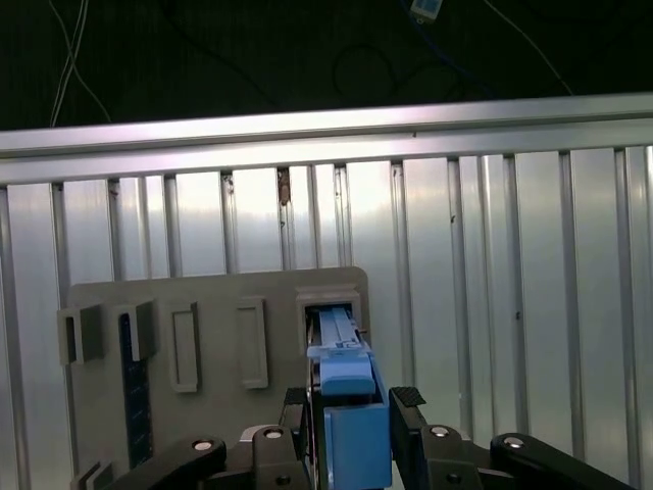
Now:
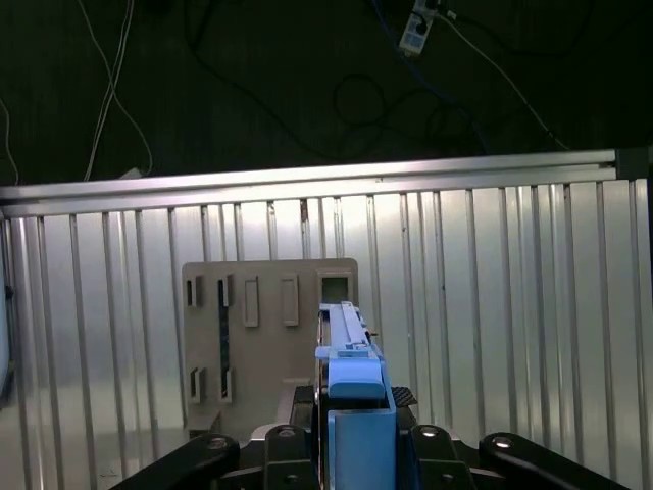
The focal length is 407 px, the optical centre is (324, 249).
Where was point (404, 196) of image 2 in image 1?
[455, 163]
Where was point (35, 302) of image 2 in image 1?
out of view
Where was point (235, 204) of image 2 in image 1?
[166, 176]
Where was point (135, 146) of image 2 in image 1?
hidden
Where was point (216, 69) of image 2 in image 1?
[195, 39]
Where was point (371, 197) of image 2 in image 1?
[399, 164]
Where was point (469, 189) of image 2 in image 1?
[565, 151]
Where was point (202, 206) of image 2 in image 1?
[111, 180]
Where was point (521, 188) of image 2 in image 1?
[651, 149]
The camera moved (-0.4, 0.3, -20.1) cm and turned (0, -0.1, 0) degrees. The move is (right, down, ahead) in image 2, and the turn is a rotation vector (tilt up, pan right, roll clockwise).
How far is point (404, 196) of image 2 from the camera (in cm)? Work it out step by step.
Match in image 1: (455, 163)
Lens distortion: small
Corrected for the turn = (455, 163) rotated by (0, 0.1, 0) degrees = (456, 163)
Shift in x = 456 - 404 = 52 px
Pixels from centre = 456 - 324 = 132 px
Depth = (focal length * move right - pixels from centre * move ahead) / shift = (407 * (-0.4) - 132 * (-20.1)) / 52 = (-162.8 - (-2653.2)) / 52 = 2490.4 / 52 = 47.9 cm
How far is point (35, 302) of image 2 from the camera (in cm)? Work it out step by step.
Match in image 1: out of view, so can't triangulate
Depth by eye: about 48.4 cm
